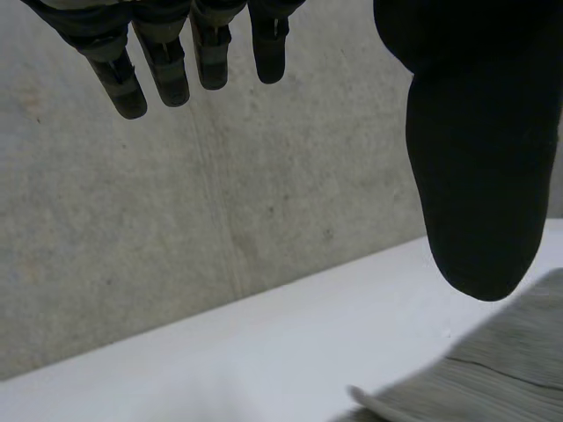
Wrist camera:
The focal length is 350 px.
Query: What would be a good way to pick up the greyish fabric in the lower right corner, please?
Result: Gently pinch a fold and lift.
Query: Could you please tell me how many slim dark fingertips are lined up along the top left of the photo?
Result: Four fingertips.
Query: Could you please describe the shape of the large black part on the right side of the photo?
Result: It is long and thick with a smoothly rounded tip.
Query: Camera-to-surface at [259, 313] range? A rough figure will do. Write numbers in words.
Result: twenty-two inches
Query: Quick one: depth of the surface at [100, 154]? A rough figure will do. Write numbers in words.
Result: twenty-two inches
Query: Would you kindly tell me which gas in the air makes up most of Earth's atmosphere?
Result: Nitrogen.
